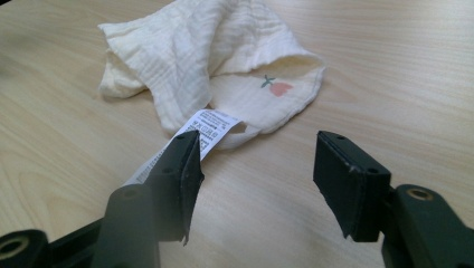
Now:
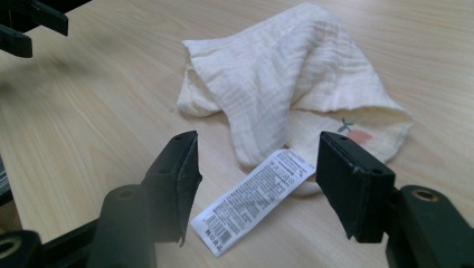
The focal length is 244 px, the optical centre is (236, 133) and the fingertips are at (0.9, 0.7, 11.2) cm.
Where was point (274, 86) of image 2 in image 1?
[189, 48]
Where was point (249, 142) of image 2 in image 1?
[172, 108]
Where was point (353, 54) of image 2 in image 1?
[268, 16]
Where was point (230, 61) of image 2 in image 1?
[149, 37]
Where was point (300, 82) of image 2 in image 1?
[218, 45]
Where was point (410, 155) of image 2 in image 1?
[328, 97]
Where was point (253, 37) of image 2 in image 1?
[171, 13]
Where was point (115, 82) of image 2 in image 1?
[30, 80]
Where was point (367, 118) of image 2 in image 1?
[287, 72]
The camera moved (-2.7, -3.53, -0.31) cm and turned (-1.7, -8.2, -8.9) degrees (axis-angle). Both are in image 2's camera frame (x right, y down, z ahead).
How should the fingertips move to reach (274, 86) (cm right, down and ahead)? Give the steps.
Match in image 1: (189, 48)
Lens distortion: small
Corrected for the turn = (189, 48) rotated by (1.7, 8.2, 8.9) degrees = (238, 37)
Disparity in y = 37 − 86 = -49 px
Pixels from centre = 37 − 133 = -96 px
Depth = (focal length × move down − pixels from centre × move ahead) ÷ disparity = (244 × (-3.53) − (-96) × (-0.31)) ÷ (-49) = (-861.32 − 29.76) ÷ (-49) = -891.08 ÷ (-49) = 18.2 cm
Right of the camera = (x − centre x) × depth ÷ focal length = (274 − 236) × 18.2 ÷ 244 = 2.8 cm
Down from the camera = (y − centre y) × depth ÷ focal length = (86 − 133) × 18.2 ÷ 244 = -3.5 cm
Offset = (right, down, depth) − fingertips = (2.8, -3.5, 18.2) − (0.9, 0.7, 11.2) = (1.9, -4.2, 7.0) cm
Would the fingertips close on that exact spot? no
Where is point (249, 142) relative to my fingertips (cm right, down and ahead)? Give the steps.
Match in image 1: (172, 108)
Lens distortion: small
Corrected for the turn = (172, 108) rotated by (1.7, 8.2, 8.9) degrees = (213, 95)
Disparity in y = 95 − 142 = -47 px
Pixels from centre = 95 − 133 = -38 px
Depth = (focal length × move down − pixels from centre × move ahead) ÷ disparity = (244 × (-3.53) − (-38) × (-0.31)) ÷ (-47) = (-861.32 − 11.78) ÷ (-47) = -873.1 ÷ (-47) = 18.6 cm
Right of the camera = (x − centre x) × depth ÷ focal length = (249 − 236) × 18.6 ÷ 244 = 1.0 cm
Down from the camera = (y − centre y) × depth ÷ focal length = (142 − 133) × 18.6 ÷ 244 = 0.7 cm
Offset = (right, down, depth) − fingertips = (1.0, 0.7, 18.6) − (0.9, 0.7, 11.2) = (0.1, 0.0, 7.4) cm
Would the fingertips close on that exact spot? no
